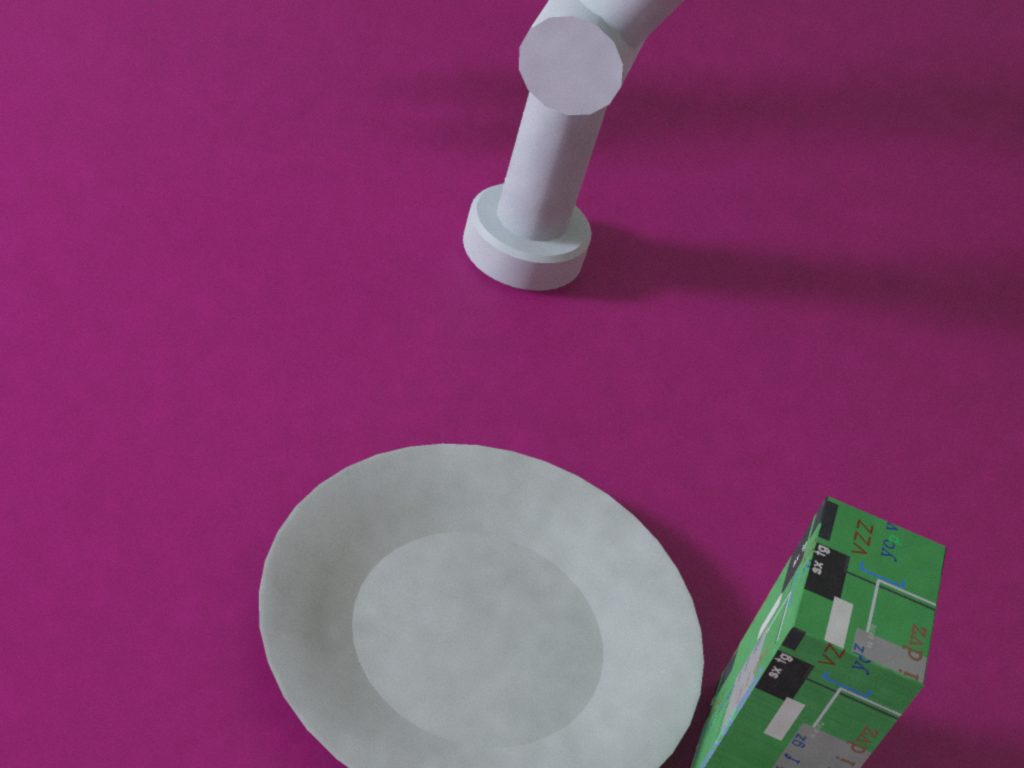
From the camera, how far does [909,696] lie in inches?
25.39

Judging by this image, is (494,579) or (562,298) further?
(562,298)

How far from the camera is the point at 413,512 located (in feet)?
2.82

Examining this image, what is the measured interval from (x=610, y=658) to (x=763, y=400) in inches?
11.04

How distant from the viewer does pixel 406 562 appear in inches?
32.98

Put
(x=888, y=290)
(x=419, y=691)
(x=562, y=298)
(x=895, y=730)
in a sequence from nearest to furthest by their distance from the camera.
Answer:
(x=419, y=691), (x=895, y=730), (x=562, y=298), (x=888, y=290)

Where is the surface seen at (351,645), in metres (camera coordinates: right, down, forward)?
(-0.091, 0.148, 0.787)

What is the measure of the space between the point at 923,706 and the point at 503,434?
0.32 m

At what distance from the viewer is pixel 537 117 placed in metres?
0.97

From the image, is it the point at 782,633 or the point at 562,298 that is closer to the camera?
the point at 782,633

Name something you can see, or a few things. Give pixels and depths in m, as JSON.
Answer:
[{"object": "plate", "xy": [478, 618], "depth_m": 0.821}]

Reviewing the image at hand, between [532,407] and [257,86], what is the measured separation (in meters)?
0.40

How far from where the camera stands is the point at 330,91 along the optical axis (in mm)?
1175

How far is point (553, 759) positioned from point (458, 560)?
5.60 inches

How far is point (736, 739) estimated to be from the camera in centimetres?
70.8

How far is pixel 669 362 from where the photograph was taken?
3.371 ft

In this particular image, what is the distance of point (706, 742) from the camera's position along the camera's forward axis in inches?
30.07

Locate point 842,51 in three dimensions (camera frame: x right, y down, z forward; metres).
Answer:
(0.339, -0.341, 1.432)
